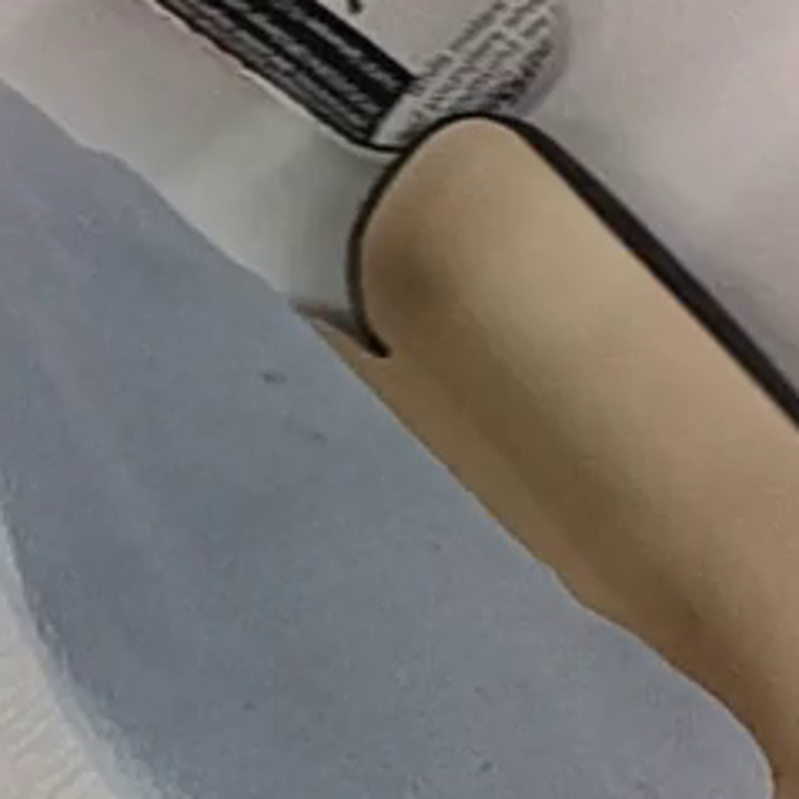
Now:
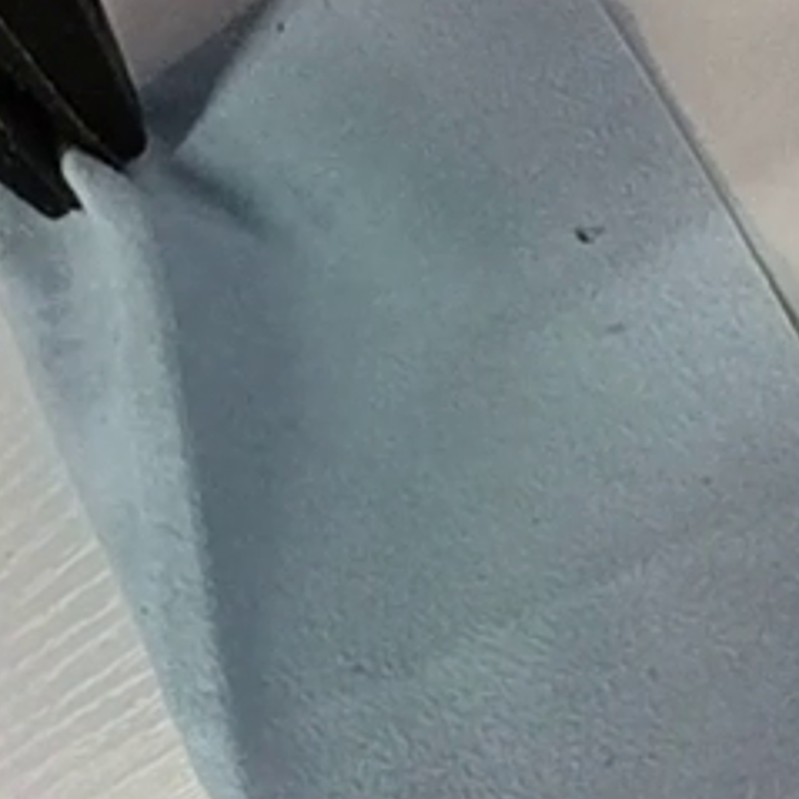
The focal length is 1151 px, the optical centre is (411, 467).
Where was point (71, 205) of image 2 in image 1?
moved
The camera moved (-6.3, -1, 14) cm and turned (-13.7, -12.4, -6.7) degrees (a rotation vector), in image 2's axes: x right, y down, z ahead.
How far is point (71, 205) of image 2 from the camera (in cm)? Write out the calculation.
In image 1: it moved, so can't triangulate
Depth: about 13.5 cm
